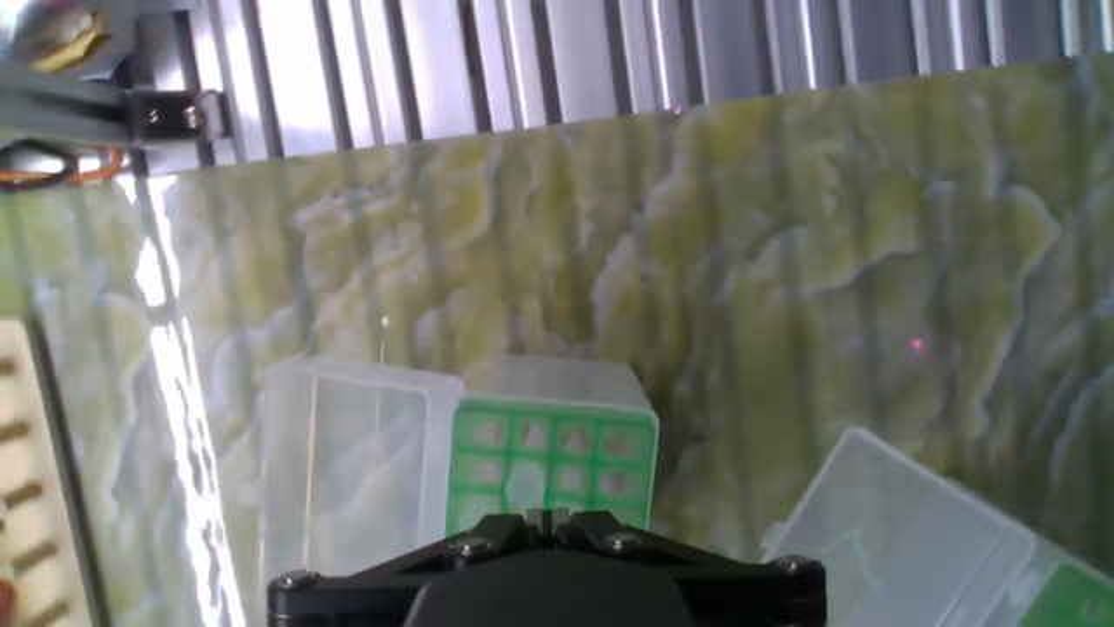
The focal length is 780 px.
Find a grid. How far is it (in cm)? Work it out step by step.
Position in the image: (543, 455)
Edges: (451, 466), (651, 479)
Size in pixels = sqrt((651 - 451)**2 + (479 - 466)**2) = 200 px
True size ~ 8.1 cm
Depth = focal length * true size / size in pixels = 780 * 8.1 / 200 = 31.6 cm
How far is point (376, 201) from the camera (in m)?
0.445
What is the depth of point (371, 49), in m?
0.438
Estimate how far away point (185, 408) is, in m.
0.463
